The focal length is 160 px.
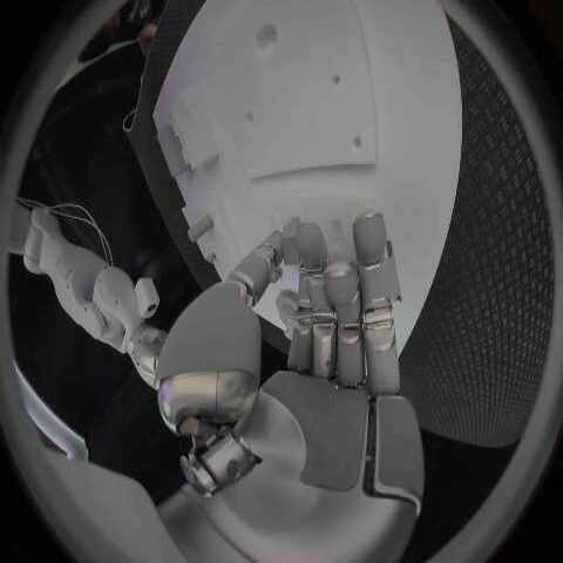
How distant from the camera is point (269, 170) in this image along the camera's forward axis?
11.9 cm

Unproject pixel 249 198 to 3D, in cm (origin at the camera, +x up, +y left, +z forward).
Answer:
(7.0, 3.7, 15.6)

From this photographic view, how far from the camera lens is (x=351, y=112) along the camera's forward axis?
6.4cm

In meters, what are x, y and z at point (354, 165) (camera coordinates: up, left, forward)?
(0.059, -0.045, 0.085)

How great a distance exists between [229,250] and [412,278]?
234mm

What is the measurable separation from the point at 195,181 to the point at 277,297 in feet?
0.619

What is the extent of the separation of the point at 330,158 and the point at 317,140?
13 millimetres

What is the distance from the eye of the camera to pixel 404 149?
6.2 centimetres

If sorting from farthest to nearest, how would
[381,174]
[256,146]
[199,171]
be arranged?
[199,171]
[256,146]
[381,174]

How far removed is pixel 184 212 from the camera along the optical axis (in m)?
0.274

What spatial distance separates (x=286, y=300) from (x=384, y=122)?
17.6 centimetres

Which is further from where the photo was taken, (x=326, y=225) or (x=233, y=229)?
(x=233, y=229)

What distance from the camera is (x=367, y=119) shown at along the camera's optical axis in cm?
6.2

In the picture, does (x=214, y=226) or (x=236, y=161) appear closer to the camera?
(x=236, y=161)

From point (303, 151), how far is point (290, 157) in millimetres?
11

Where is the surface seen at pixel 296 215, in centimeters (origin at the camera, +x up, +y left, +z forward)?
(4.5, -1.0, 12.9)

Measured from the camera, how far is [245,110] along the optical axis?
0.318 ft

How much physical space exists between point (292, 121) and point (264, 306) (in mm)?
229

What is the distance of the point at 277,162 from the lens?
0.362 feet

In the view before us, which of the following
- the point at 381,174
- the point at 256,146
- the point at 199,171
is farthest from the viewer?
the point at 199,171

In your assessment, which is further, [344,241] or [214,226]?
[214,226]

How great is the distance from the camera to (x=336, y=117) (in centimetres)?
7.1

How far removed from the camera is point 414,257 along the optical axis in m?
0.091
